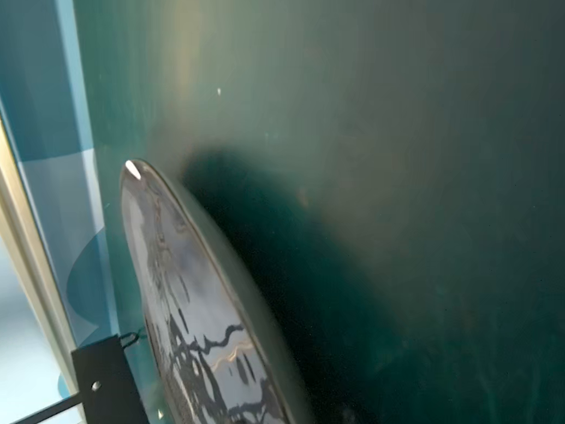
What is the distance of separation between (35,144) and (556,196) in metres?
0.416

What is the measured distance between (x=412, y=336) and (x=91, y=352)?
43.1cm

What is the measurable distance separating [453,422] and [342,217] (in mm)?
43

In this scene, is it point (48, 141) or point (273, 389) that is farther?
point (48, 141)

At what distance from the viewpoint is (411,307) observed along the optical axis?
70mm

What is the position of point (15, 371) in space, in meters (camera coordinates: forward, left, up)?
(0.600, 0.436, -0.245)

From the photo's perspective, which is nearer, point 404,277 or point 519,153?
point 519,153

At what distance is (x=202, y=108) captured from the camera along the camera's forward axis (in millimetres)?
132

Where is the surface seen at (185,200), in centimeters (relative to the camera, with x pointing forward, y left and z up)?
(12.1, 3.1, 0.4)

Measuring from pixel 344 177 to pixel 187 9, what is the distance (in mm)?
83

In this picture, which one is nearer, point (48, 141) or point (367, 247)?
point (367, 247)

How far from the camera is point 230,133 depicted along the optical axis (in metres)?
0.119

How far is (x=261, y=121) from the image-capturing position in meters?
0.101

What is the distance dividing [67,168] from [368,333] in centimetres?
40.2

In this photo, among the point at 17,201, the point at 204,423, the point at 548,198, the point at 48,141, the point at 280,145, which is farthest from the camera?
the point at 48,141

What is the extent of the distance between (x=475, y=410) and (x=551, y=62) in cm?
5.3

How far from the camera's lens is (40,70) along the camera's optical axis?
12.22 inches

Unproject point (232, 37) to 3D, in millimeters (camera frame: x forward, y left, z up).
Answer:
(103, 14, 45)

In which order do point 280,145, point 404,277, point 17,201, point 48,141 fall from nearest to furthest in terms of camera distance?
point 404,277 → point 280,145 → point 17,201 → point 48,141

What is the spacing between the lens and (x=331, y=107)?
0.077m

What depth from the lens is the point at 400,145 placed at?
0.064 m

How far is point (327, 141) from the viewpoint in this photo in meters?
0.080

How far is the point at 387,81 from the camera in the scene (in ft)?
0.207
